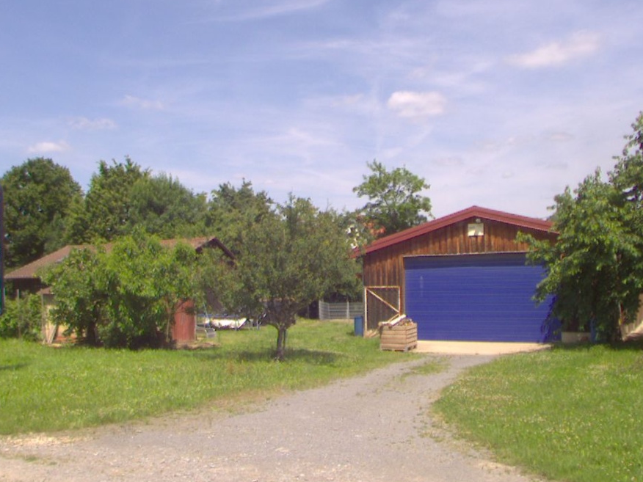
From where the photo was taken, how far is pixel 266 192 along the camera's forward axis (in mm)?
65991

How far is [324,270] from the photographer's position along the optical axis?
1991 cm

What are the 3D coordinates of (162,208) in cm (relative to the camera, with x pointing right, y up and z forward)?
(-1159, 223, 5224)

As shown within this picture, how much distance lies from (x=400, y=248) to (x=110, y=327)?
12.3m

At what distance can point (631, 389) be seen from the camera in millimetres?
12711

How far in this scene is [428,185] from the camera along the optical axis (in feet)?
206

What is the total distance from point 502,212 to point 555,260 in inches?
201

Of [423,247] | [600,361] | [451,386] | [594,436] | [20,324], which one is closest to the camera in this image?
[594,436]

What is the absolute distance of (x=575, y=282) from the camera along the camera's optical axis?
72.5 ft

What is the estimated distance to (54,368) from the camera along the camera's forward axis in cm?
1609

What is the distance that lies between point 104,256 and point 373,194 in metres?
41.4

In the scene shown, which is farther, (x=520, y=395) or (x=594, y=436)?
(x=520, y=395)

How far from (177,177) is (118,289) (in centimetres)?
3565

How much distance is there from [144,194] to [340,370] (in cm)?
3632

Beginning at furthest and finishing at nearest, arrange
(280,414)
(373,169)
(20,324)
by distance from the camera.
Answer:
(373,169) → (20,324) → (280,414)

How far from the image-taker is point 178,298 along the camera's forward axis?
2065cm

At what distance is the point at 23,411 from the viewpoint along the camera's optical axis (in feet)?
36.0

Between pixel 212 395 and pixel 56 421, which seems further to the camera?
pixel 212 395

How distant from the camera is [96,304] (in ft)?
74.5

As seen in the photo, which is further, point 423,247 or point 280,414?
point 423,247

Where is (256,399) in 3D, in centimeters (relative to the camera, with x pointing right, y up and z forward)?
(-125, -289, 1350)

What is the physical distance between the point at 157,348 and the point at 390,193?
132ft

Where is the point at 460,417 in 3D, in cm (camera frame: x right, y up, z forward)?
(216, -264, 1117)
